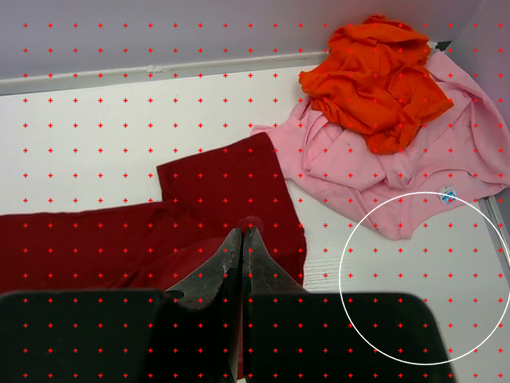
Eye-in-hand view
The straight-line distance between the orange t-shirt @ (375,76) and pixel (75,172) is 483 millimetres.
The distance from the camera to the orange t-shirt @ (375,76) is 473 millimetres.
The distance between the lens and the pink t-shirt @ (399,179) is 448 millimetres.
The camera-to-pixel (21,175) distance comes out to 487 millimetres.
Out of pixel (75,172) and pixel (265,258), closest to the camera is pixel (265,258).
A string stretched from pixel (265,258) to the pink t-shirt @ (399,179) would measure 402 millimetres.
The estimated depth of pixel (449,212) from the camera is 465 millimetres.
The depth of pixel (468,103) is 513 millimetres.
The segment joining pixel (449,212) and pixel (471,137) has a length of 147 millimetres.
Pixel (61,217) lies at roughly 460 millimetres from the camera.
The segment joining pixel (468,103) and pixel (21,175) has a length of 727 millimetres.
